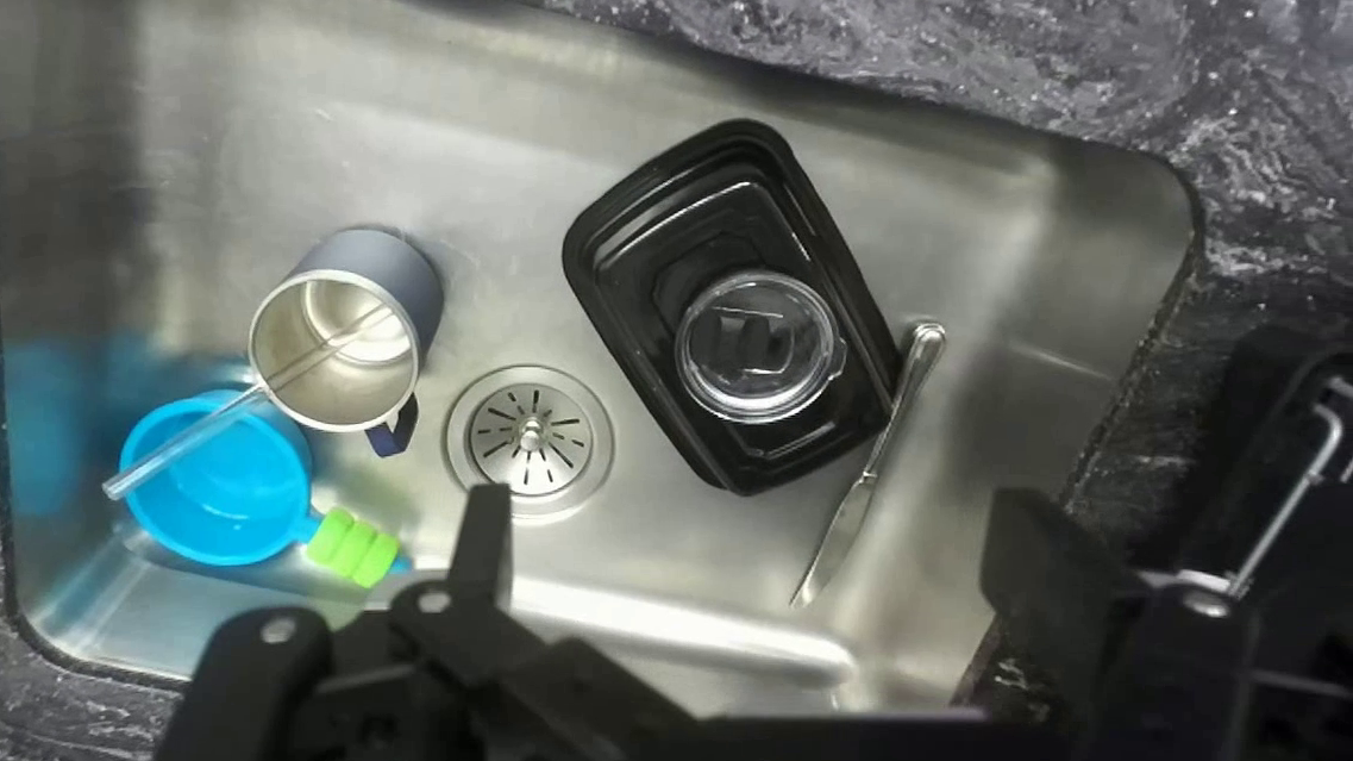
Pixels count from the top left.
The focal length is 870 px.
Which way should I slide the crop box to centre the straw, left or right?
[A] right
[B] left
B
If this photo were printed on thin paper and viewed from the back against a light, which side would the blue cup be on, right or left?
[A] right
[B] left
A
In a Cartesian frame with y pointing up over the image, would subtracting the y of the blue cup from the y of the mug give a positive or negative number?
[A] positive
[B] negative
A
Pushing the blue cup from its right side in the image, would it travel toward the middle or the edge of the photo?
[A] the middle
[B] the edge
B
